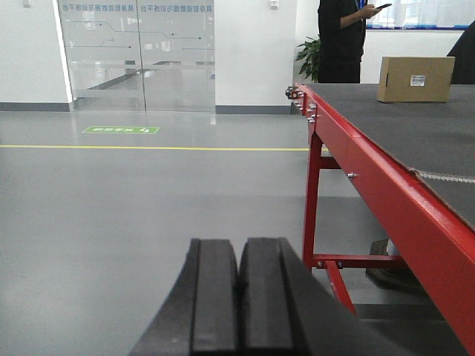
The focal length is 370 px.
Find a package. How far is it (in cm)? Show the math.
Pixel: (410, 78)
Opposite edges: (380, 79), (450, 79)
Span in pixels = 450 - 380 = 70 px
Real span ~ 23.9 cm
Depth = focal length * real span / span in pixels = 370 * 23.9 / 70 = 126.3 cm
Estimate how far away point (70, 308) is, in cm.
140.5
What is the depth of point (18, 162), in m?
2.914
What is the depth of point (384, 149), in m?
0.771
